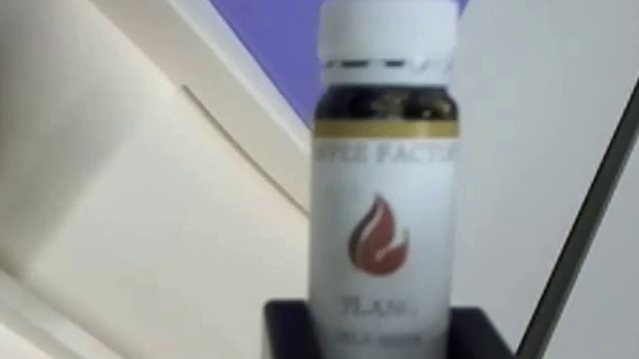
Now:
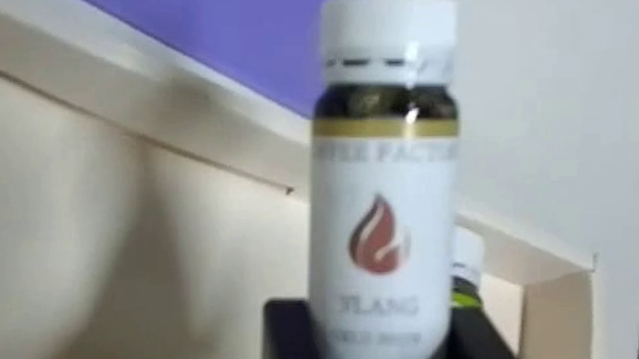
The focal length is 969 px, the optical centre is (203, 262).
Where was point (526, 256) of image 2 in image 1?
hidden
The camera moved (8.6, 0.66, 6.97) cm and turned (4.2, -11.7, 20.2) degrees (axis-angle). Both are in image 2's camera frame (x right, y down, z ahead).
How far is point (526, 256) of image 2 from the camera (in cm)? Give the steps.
Same point in image 1: hidden, so can't triangulate
Estimated depth ≈ 27.2 cm
